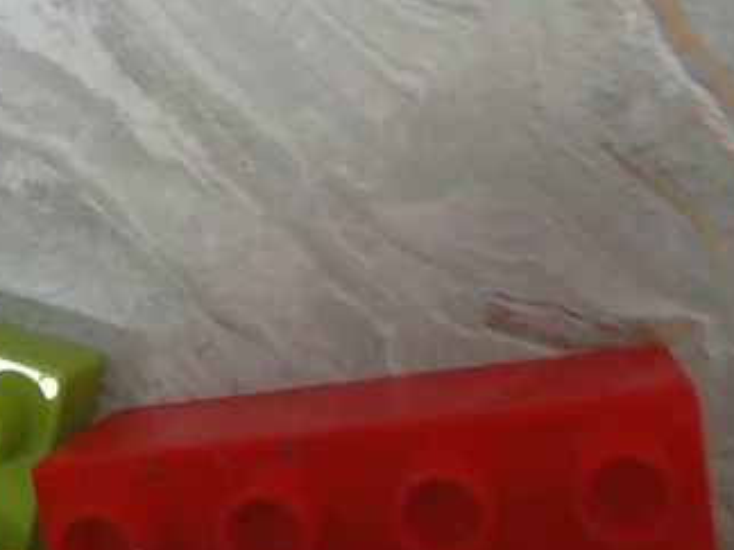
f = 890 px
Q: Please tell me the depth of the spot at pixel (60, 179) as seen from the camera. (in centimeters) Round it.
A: 10
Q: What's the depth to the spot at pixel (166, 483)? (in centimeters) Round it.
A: 9
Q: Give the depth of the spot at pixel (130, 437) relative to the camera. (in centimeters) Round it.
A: 9
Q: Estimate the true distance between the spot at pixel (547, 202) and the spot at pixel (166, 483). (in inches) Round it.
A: 2
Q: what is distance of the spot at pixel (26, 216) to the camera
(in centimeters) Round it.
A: 11
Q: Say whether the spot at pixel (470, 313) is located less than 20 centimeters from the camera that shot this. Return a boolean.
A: true
